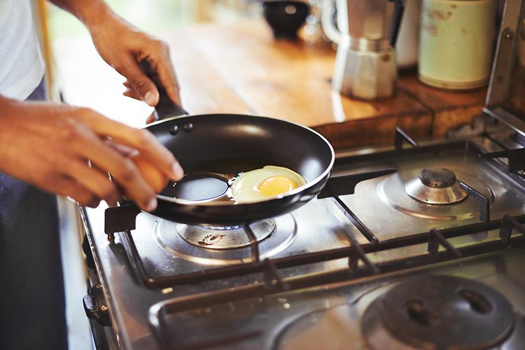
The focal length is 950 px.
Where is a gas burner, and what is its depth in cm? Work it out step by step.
Pixel: (224, 240)
Edges: (159, 243), (295, 235)
Size in pixels = sqrt((295 - 159)**2 + (243 - 235)**2) = 136 px
Real size ~ 14.8 cm
Distance = focal length * real size / size in pixels = 950 * 14.8 / 136 = 103.4 cm
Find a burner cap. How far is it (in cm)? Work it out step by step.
Pixel: (225, 234)
Edges: (182, 237), (272, 231)
Size in pixels = sqrt((272 - 182)**2 + (237 - 231)**2) = 90 px
Real size ~ 9.8 cm
Distance = focal length * real size / size in pixels = 950 * 9.8 / 90 = 103.4 cm
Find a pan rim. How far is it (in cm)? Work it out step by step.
Pixel: (253, 202)
Edges: (145, 128), (333, 162)
Size in pixels = sqrt((333 - 145)**2 + (162 - 128)**2) = 191 px
Real size ~ 19.4 cm
Distance = focal length * real size / size in pixels = 950 * 19.4 / 191 = 96.5 cm
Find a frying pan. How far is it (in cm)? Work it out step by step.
Pixel: (233, 156)
Edges: (146, 128), (330, 168)
Size in pixels = sqrt((330 - 146)**2 + (168 - 128)**2) = 188 px
Real size ~ 22.2 cm
Distance = focal length * real size / size in pixels = 950 * 22.2 / 188 = 112.2 cm
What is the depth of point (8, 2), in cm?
115.0
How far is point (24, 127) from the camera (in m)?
0.888
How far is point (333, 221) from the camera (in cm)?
107.1
